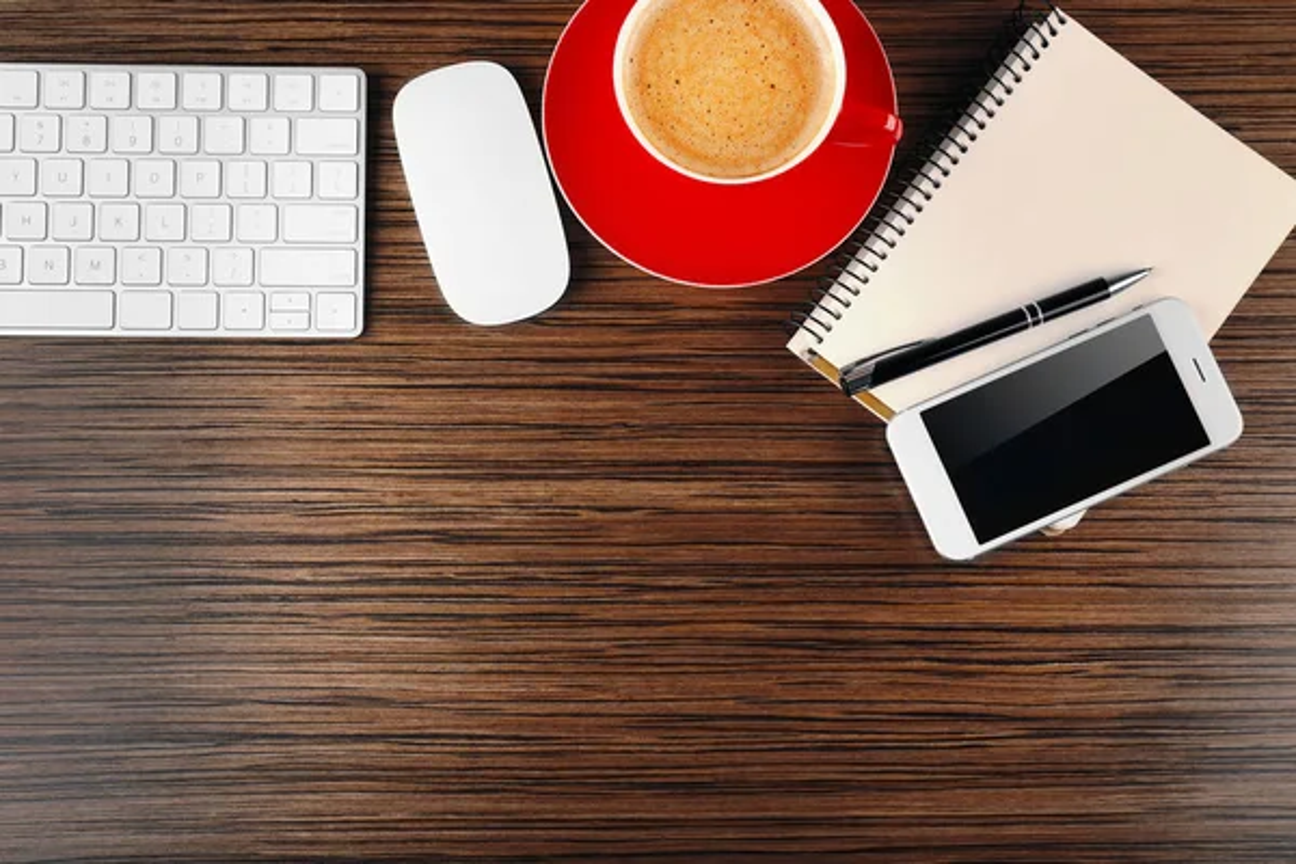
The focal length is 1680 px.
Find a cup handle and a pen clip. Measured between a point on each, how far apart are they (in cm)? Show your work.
Cup handle: pixel (865, 126), depth: about 68.2 cm
Pen clip: pixel (871, 363), depth: about 71.5 cm
Difference in the image plane: about 9.5 cm
Depth difference = 71.5 - 68.2 = 3.3 cm
Total distance = sqrt(difference in the image plane^2 + depth difference^2) = sqrt(9.5^2 + 3.3^2) = 10.1 cm
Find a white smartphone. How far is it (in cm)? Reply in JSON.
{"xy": [1063, 430], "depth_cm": 70.9}
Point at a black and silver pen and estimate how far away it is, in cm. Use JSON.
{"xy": [979, 333], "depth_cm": 71.4}
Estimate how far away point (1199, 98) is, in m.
0.73
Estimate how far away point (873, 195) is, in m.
0.71
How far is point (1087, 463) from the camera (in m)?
0.71
